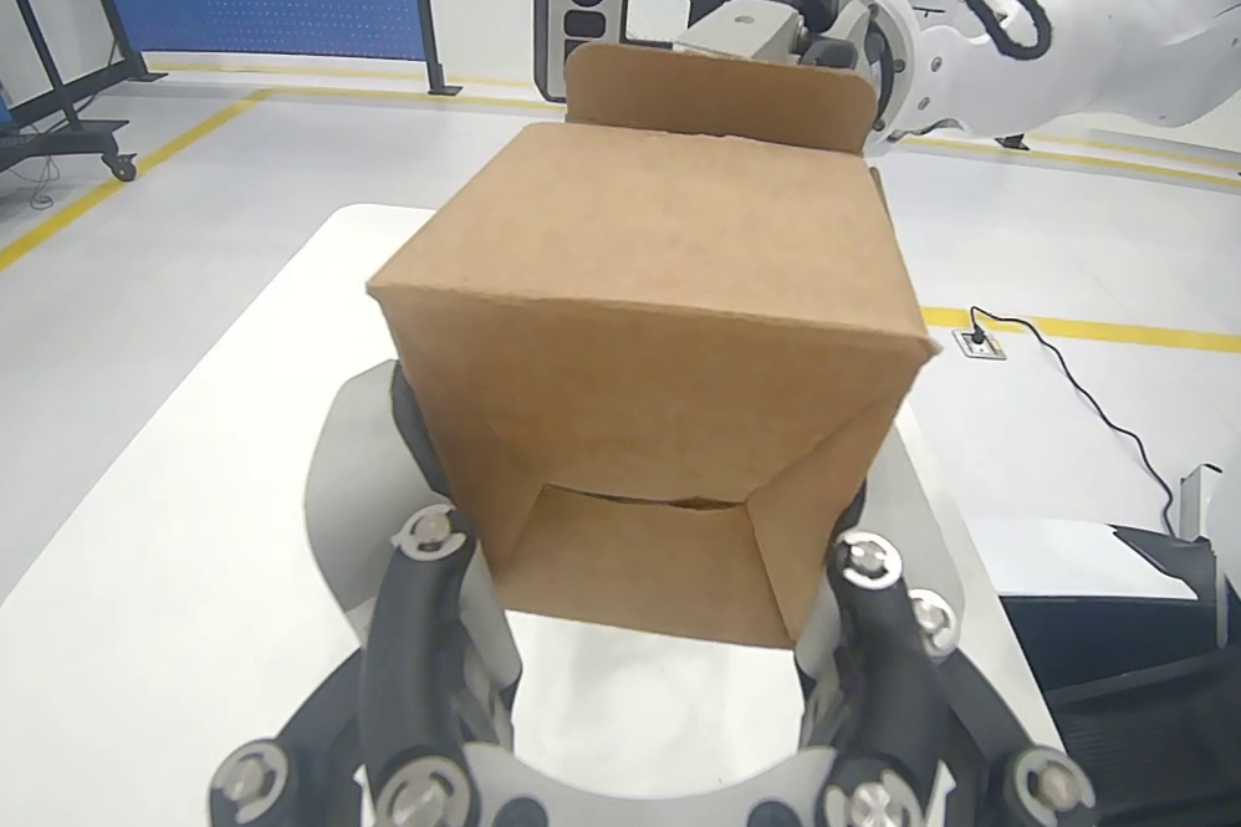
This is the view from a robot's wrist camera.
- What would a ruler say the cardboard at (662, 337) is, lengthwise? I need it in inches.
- 4.5 in
